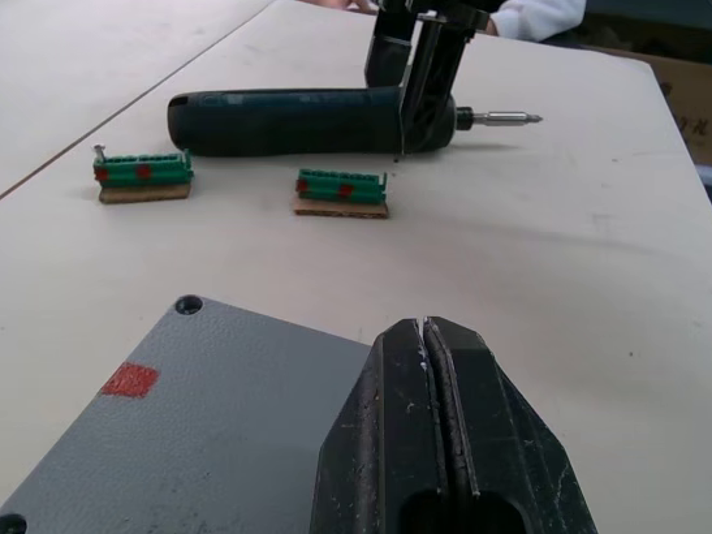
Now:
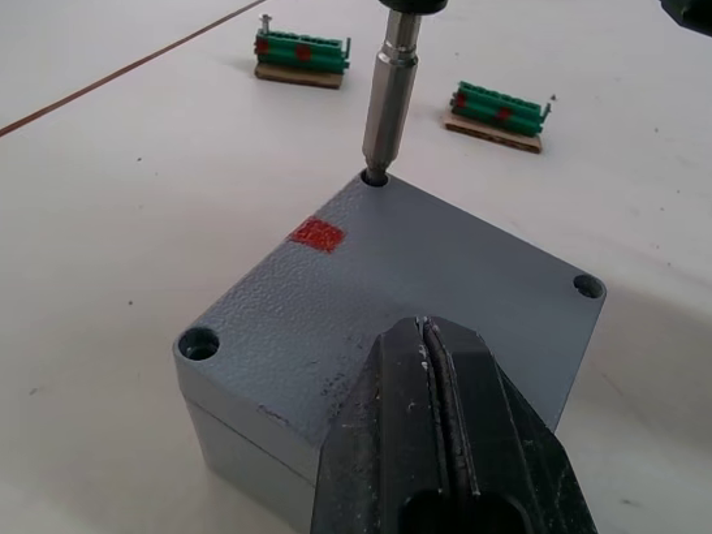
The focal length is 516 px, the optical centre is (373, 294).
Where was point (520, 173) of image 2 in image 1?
[370, 243]
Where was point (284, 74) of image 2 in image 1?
[129, 195]
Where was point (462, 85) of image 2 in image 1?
[302, 172]
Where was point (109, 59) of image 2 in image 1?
out of view
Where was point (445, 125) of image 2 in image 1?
[295, 212]
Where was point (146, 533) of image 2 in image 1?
out of view
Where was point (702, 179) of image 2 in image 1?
[539, 209]
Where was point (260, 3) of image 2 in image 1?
[103, 126]
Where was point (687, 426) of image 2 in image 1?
hidden
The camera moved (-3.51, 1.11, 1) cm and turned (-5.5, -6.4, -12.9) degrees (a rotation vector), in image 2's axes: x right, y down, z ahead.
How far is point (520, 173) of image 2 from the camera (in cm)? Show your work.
Match in image 1: (370, 243)
Lens distortion: small
Without the rotation = (370, 243) rotated by (5.5, 6.4, 12.9) degrees = (445, 199)
Parallax in x = 445 − 520 = -75 px
Pixels from centre = 445 − 373 = 72 px
Depth = (focal length × move right − pixels from centre × move ahead) ÷ parallax = (516 × (-3.51) − 72 × 1) ÷ (-75) = (-1811.16 − 72) ÷ (-75) = -1883.16 ÷ (-75) = 25.1 cm
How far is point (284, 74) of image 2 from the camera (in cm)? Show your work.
Match in image 1: (129, 195)
Lens distortion: small
Without the rotation = (129, 195) rotated by (5.5, 6.4, 12.9) degrees = (223, 103)
Parallax in x = 223 − 284 = -61 px
Pixels from centre = 223 − 373 = -150 px
Depth = (focal length × move right − pixels from centre × move ahead) ÷ parallax = (516 × (-3.51) − (-150) × 1) ÷ (-61) = (-1811.16 − (-150)) ÷ (-61) = -1661.16 ÷ (-61) = 27.2 cm
